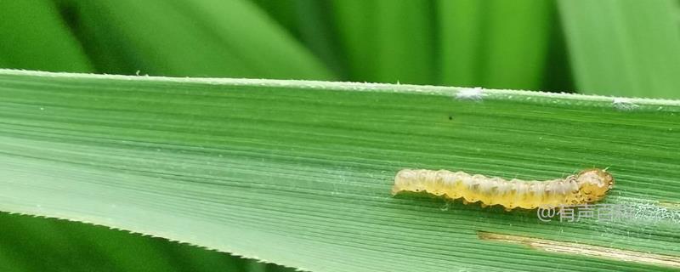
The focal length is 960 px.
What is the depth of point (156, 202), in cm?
6.8
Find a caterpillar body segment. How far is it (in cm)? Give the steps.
Location: (507, 189)
Opposite edges: (393, 185), (608, 190)
Span in pixels = sqrt((608 - 393)^2 + (190 - 185)^2) = 215 px
Real span ≈ 1.6 cm
Depth = focal length * real span / span in pixels = 960 * 1.6 / 215 = 7.1 cm
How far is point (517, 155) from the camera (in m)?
0.069
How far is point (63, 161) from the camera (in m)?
0.070
